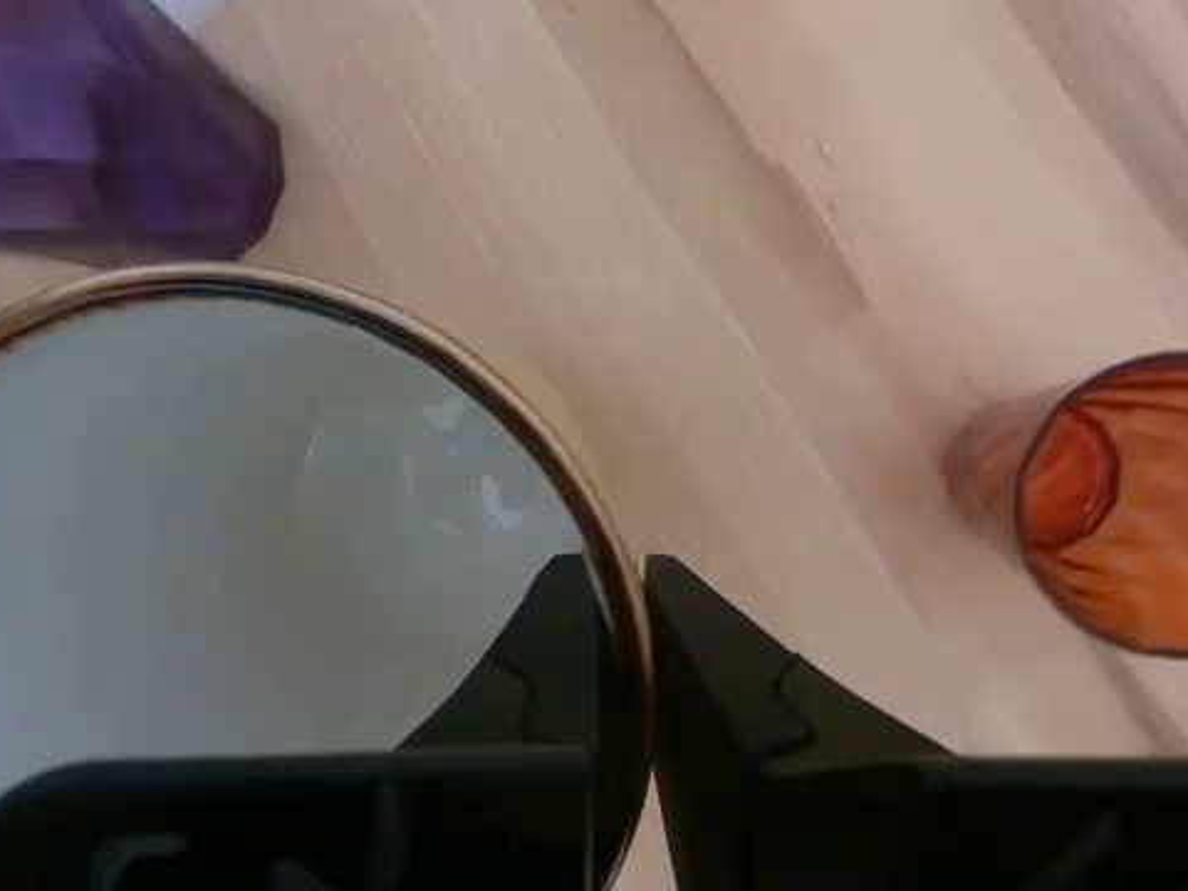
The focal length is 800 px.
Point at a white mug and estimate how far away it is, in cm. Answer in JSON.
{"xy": [194, 570], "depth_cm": 13.4}
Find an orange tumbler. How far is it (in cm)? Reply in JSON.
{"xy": [1169, 506], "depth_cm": 28.2}
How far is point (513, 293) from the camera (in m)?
0.223
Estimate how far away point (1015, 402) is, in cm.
33.6
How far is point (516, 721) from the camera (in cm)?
6.3
